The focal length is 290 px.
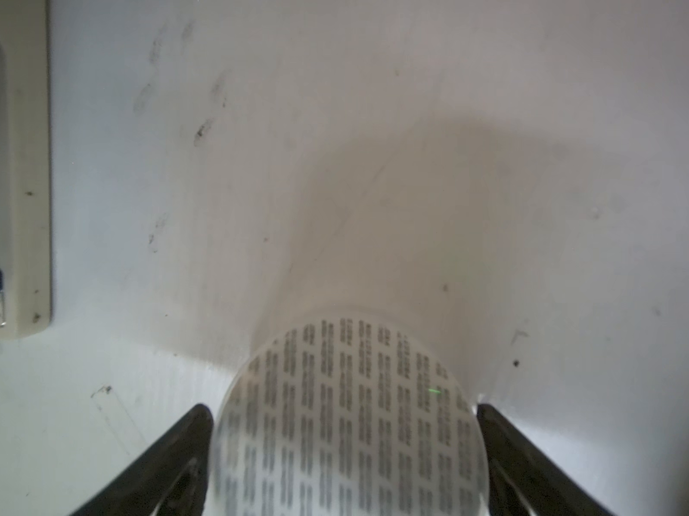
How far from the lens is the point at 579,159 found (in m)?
0.085

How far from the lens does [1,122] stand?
93mm

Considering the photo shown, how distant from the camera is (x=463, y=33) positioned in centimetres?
8.3

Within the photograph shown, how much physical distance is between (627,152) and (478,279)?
0.053m

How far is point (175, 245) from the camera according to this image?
0.343 ft

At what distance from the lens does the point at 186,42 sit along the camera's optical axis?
93mm

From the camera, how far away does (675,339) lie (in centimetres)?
9.1

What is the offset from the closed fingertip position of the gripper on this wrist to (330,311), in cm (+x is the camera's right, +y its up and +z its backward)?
(-0.5, 3.2, -0.7)

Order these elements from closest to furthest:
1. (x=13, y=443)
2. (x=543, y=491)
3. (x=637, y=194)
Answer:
(x=543, y=491), (x=637, y=194), (x=13, y=443)

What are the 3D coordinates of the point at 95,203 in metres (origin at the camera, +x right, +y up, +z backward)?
(-0.091, 0.019, -0.105)

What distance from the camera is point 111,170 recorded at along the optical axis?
0.336 feet

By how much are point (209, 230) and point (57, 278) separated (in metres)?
0.067

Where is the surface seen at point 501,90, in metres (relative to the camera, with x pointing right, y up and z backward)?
(0.046, 0.046, -0.085)

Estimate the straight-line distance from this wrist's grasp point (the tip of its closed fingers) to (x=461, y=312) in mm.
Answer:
52

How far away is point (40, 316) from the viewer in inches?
4.48

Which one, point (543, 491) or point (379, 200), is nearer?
point (543, 491)

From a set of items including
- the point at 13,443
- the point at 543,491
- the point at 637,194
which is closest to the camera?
the point at 543,491

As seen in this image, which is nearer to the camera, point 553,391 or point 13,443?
point 553,391

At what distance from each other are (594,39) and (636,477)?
13.3cm

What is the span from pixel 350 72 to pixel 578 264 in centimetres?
9.0

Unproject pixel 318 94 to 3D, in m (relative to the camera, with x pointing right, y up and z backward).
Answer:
(-0.008, 0.048, -0.091)

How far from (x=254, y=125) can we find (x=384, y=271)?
6.3 cm

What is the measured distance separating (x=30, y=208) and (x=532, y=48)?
17.2 cm

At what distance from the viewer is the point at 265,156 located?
9.6 centimetres

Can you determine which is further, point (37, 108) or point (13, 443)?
point (13, 443)

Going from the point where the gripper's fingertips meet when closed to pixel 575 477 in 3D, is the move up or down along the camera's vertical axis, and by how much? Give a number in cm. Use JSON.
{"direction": "down", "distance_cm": 2.3}

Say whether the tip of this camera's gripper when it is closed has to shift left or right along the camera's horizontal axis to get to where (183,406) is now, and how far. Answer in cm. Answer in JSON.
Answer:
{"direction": "left", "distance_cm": 6.5}
